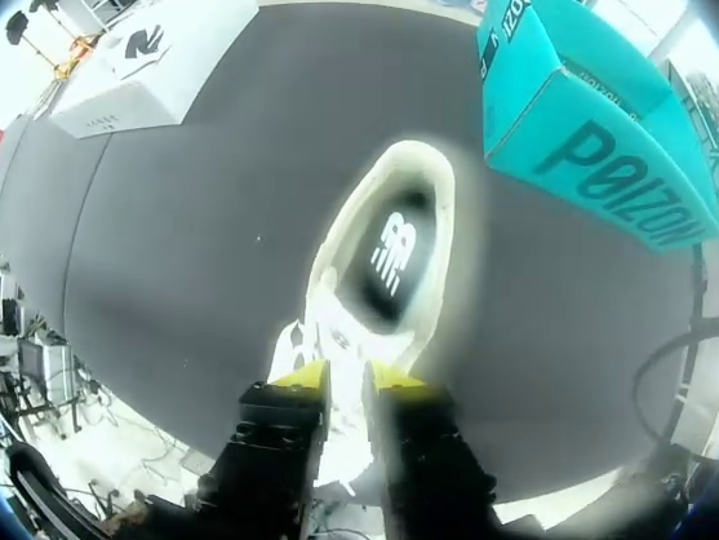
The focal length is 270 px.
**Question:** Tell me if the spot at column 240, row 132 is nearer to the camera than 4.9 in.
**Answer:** No

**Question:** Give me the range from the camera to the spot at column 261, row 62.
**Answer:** 11.1 in

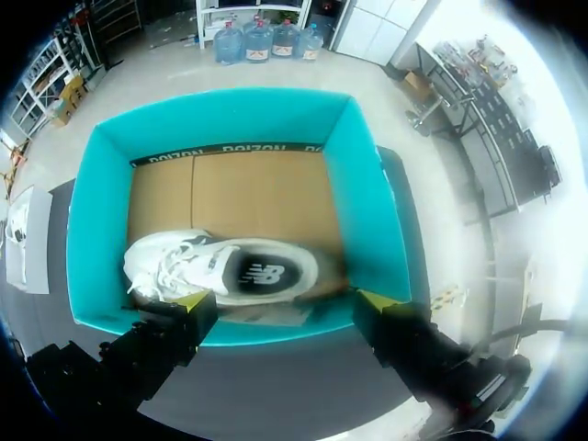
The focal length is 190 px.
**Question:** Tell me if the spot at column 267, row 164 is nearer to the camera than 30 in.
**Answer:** Yes

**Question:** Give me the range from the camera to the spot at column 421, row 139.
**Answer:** 62.5 in

